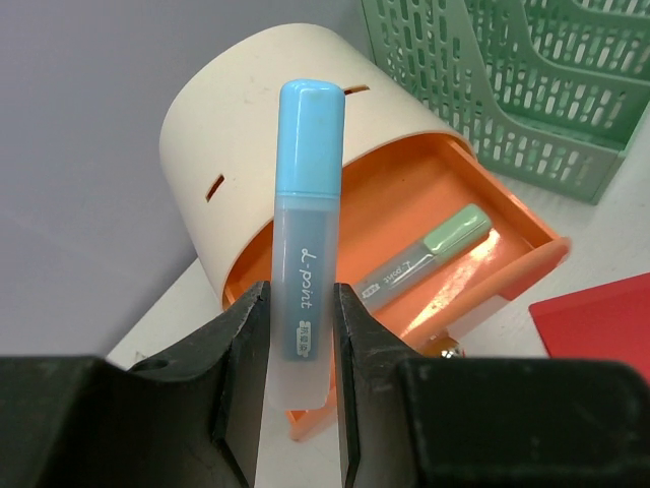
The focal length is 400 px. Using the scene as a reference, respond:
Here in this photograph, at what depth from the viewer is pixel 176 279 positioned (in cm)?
56.7

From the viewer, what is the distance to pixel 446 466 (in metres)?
0.029

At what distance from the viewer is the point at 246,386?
93mm

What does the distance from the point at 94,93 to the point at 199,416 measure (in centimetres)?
39.6

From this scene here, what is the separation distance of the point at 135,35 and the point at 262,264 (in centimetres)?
25.0

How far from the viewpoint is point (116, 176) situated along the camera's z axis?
1.404ft

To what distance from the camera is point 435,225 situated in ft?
0.890

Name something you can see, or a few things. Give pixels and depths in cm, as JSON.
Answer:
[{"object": "blue highlighter", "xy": [308, 224], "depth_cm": 14.1}, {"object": "orange drawer", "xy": [396, 214], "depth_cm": 28.3}]

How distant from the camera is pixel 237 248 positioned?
24.8 cm

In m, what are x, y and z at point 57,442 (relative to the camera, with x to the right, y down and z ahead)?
(-0.022, 0.016, 0.033)

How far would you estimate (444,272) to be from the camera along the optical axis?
25.5cm

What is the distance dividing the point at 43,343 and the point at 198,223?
1.103 feet

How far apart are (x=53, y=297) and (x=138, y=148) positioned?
0.198 meters

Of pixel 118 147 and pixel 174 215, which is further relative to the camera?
pixel 174 215

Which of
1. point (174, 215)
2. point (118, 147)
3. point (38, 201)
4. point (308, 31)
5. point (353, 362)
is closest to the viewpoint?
point (353, 362)

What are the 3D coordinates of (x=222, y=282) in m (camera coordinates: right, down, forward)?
(-0.061, 0.022, 0.259)

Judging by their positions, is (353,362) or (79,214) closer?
(353,362)

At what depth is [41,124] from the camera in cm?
34.9
